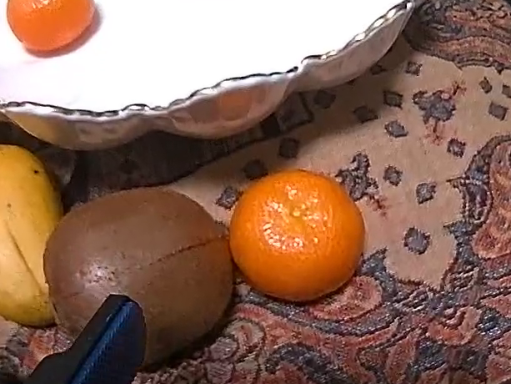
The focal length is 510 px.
Question: quick one: does the white scalloped bowl at (214,26) move right or left to get to the tangerine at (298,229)?
Answer: right

Question: To drag the tangerine across to the white scalloped bowl at (214,26), does it go up or down in the image?
Answer: up

Question: Would carrying the white scalloped bowl at (214,26) to the tangerine move it farther from the camera or closer to the camera?
Answer: closer

